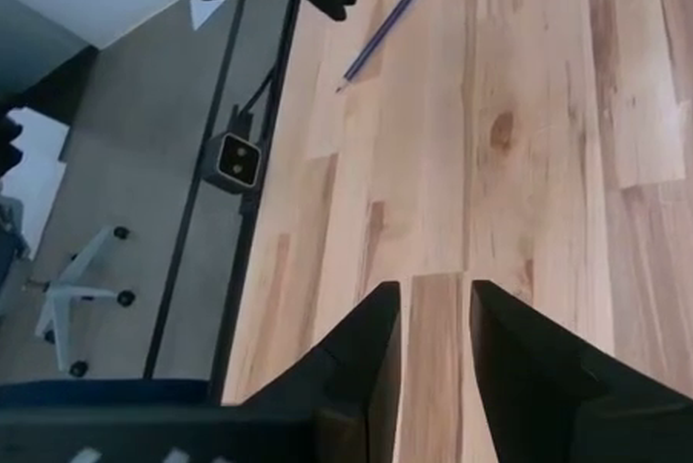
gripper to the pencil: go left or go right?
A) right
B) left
B
